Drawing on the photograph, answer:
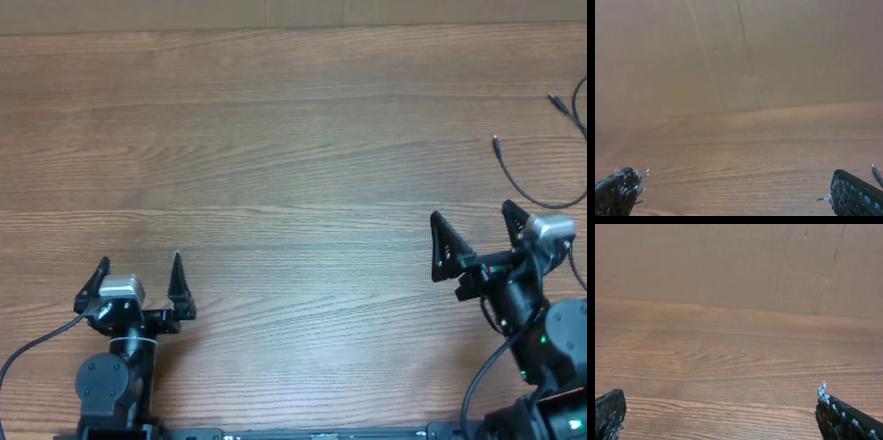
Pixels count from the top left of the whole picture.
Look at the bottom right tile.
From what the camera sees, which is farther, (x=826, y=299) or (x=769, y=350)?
(x=826, y=299)

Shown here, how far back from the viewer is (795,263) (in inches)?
22.58

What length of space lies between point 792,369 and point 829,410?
0.309 m

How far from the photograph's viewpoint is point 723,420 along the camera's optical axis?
27.0 cm

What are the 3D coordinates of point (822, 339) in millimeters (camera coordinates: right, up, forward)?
(210, -19, 508)

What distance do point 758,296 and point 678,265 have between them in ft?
0.839

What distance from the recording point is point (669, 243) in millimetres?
524

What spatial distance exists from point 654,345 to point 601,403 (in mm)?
350

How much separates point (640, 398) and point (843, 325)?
0.565m

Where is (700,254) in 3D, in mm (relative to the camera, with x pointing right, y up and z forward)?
(-110, 218, 543)

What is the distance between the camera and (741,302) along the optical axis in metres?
0.619

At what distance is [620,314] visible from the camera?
497 mm

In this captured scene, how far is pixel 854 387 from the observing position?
367mm

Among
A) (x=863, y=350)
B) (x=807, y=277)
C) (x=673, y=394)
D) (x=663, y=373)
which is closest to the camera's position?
(x=673, y=394)

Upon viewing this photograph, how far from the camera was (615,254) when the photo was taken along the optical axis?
0.526 metres

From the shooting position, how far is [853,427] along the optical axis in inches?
2.90

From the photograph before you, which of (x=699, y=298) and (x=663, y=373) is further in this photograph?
(x=699, y=298)
